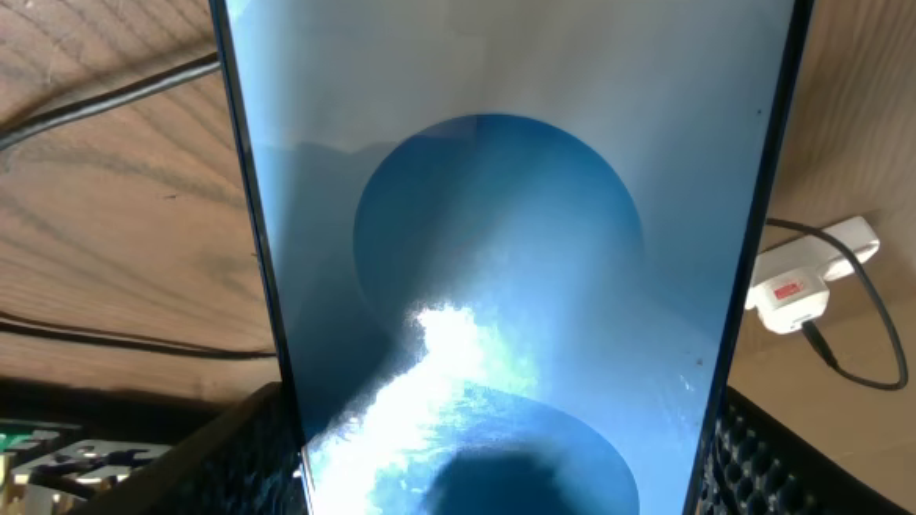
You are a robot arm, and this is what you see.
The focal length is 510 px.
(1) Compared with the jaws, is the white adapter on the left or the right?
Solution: Right
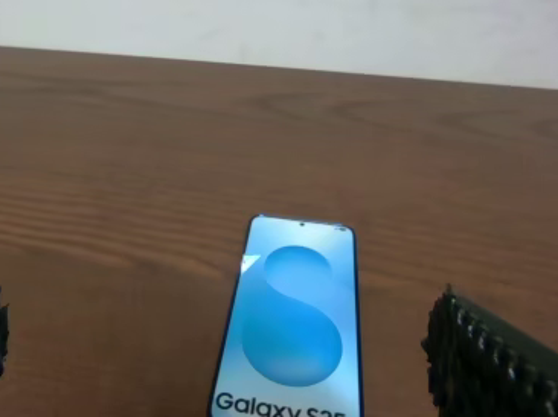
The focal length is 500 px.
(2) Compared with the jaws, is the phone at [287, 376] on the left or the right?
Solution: Right
